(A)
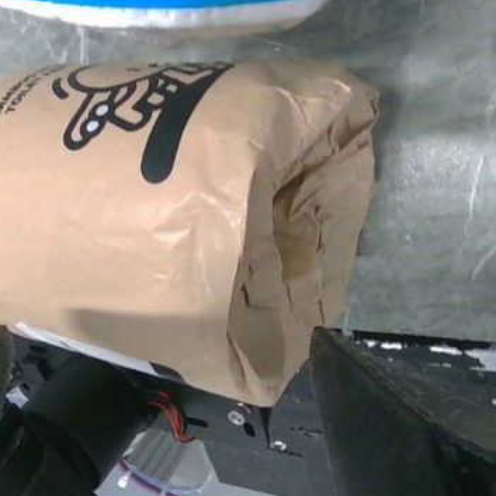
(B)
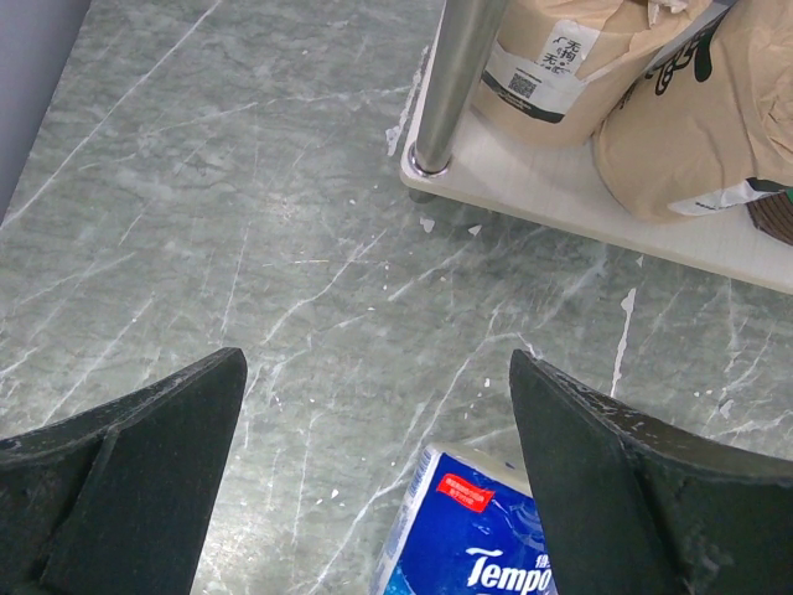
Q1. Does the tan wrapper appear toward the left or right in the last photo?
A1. right

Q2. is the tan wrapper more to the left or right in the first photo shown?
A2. left

